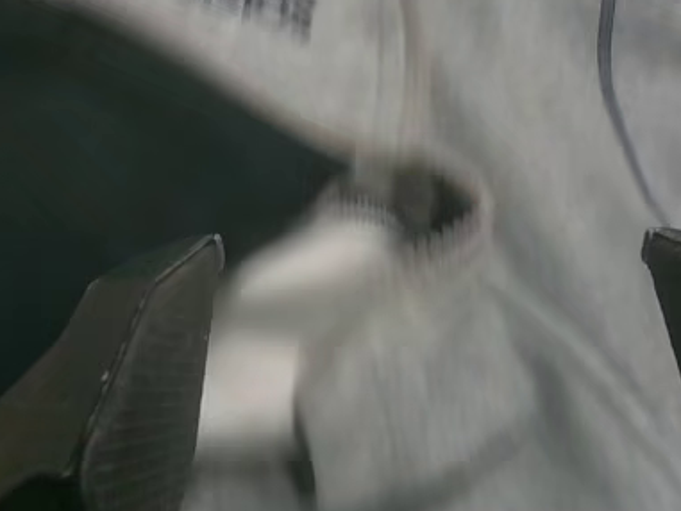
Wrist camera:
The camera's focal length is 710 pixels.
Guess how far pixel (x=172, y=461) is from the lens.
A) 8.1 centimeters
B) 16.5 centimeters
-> A) 8.1 centimeters
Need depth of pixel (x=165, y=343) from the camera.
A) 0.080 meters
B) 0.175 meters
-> A) 0.080 meters
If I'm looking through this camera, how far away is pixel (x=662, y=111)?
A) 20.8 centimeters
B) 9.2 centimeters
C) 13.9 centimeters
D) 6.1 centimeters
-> A) 20.8 centimeters
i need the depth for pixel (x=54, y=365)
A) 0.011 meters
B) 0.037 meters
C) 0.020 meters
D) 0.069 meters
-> D) 0.069 meters
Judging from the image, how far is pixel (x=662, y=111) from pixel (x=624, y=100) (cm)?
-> 1.3 centimeters
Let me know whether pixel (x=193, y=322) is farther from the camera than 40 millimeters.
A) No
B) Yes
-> B) Yes
